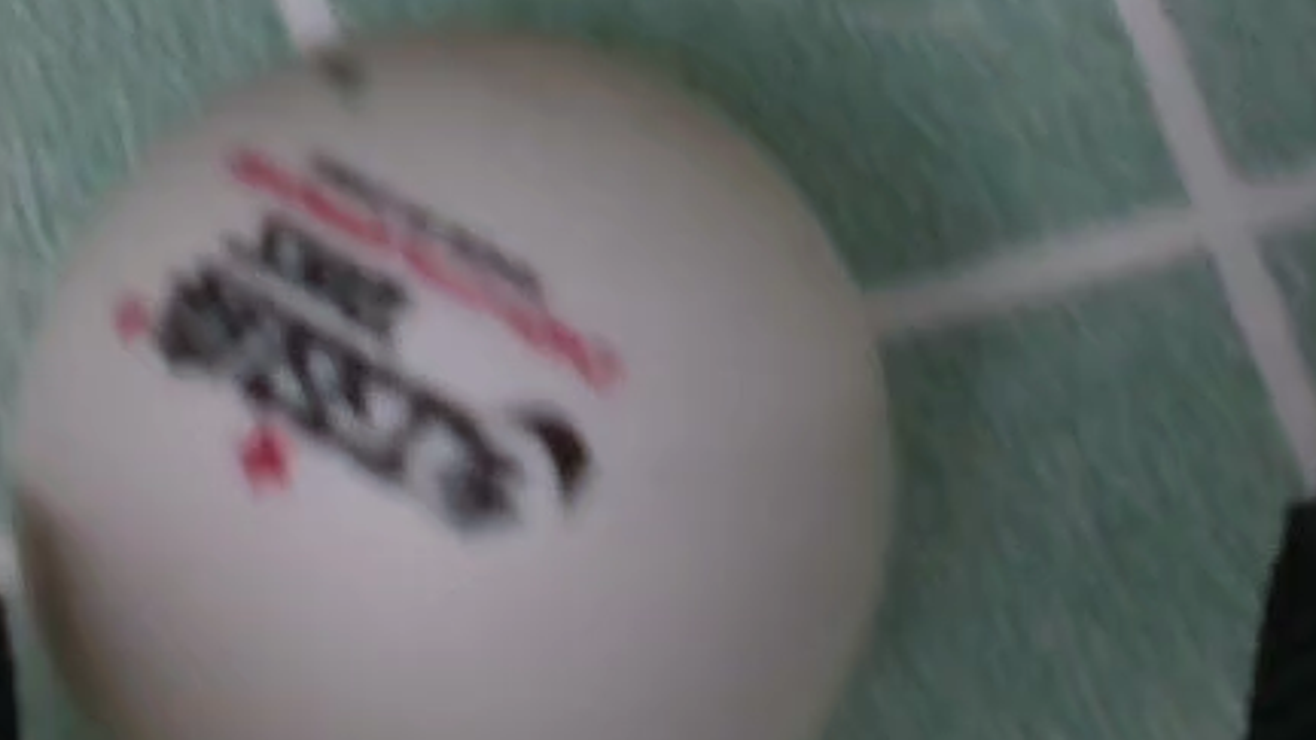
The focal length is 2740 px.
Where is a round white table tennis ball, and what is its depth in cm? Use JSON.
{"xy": [458, 467], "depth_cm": 10.8}
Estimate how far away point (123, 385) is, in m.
0.114
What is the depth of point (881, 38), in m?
0.162
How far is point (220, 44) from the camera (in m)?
0.156
